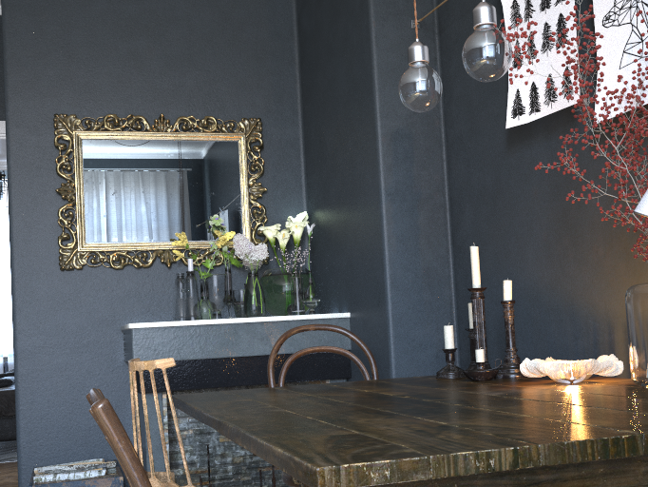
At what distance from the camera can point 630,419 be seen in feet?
4.41

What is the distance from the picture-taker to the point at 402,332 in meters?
3.42

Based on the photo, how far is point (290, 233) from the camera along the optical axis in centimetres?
418

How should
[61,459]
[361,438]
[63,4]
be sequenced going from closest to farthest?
[361,438], [61,459], [63,4]

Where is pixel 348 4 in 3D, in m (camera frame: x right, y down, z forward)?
(0.11, -1.06, 3.80)

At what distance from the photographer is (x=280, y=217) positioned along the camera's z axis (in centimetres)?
447

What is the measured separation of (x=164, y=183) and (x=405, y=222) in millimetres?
1420

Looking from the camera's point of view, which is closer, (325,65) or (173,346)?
(173,346)

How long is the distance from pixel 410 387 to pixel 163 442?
723 mm

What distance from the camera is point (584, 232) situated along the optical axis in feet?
8.59

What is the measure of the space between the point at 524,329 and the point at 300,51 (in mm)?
2236

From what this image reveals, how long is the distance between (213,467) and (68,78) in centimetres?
207

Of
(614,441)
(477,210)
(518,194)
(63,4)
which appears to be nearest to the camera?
(614,441)

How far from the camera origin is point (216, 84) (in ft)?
14.6

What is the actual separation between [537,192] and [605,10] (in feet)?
2.31

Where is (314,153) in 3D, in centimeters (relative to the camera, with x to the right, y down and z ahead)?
(-5, -46, 435)

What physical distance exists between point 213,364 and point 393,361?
83 centimetres

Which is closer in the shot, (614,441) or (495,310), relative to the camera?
(614,441)

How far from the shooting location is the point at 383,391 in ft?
7.32

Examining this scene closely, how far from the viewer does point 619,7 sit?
7.53ft

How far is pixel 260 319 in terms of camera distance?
12.3 ft

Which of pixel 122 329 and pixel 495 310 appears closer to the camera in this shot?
pixel 495 310

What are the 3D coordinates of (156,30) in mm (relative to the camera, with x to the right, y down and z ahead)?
(-863, -1090, 4390)
